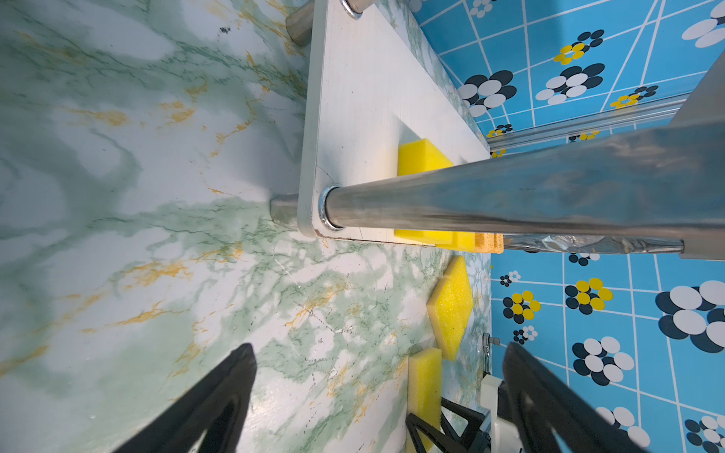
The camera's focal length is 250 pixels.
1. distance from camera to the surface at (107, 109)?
The surface at (107, 109) sits about 0.14 m away.
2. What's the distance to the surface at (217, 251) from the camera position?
0.18 m, roughly.
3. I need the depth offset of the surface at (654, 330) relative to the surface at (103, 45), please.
Close to 0.42 m.
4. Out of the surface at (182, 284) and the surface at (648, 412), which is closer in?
The closer one is the surface at (182, 284).
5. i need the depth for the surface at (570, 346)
I'd say 0.65 m.
